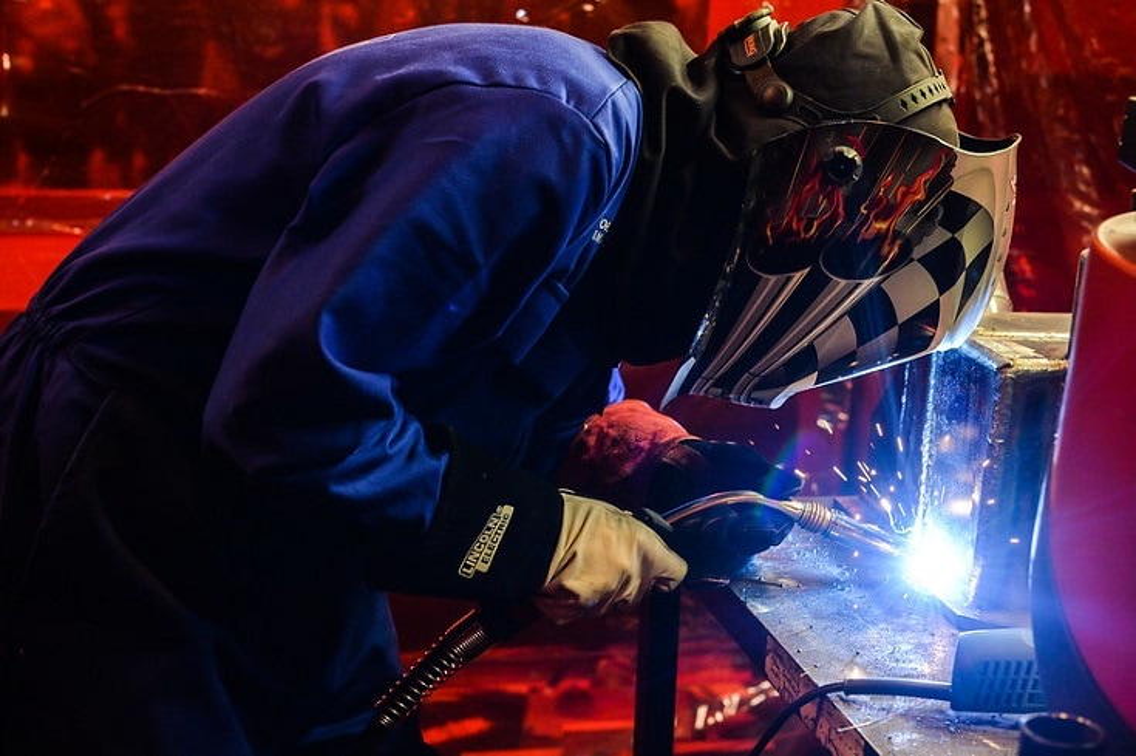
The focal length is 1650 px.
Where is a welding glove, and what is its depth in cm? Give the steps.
Position in the image: (605, 561)
Edge pixels: (538, 592), (665, 544)
Size in pixels = sqrt((665 - 538)^2 + (592 - 544)^2) = 136 px
Physical size: about 10.5 cm
Distance from the camera = focal length * physical size / size in pixels = 1650 * 10.5 / 136 = 127.4 cm
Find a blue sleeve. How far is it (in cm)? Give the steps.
Position in the image: (404, 308)
Edge pixels: (334, 521), (496, 90)
Size in pixels = sqrt((496 - 334)^2 + (521 - 90)^2) = 460 px
Physical size: about 30.5 cm
Distance from the camera = focal length * physical size / size in pixels = 1650 * 30.5 / 460 = 109.4 cm
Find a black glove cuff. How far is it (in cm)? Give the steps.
Position in the image: (486, 529)
Edge pixels: (462, 597), (507, 466)
Size in pixels = sqrt((507 - 462)^2 + (597 - 466)^2) = 139 px
Physical size: about 10.2 cm
Distance from the camera = focal length * physical size / size in pixels = 1650 * 10.2 / 139 = 121.1 cm
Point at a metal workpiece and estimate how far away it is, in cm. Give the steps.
Position in the image: (982, 461)
Edge pixels: (960, 625), (1003, 313)
Size in pixels = sqrt((1003 - 960)^2 + (625 - 313)^2) = 315 px
Physical size: about 24.6 cm
Distance from the camera = focal length * physical size / size in pixels = 1650 * 24.6 / 315 = 128.9 cm
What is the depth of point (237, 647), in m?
1.19
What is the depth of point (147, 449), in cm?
113.3
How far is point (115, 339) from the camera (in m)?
1.16
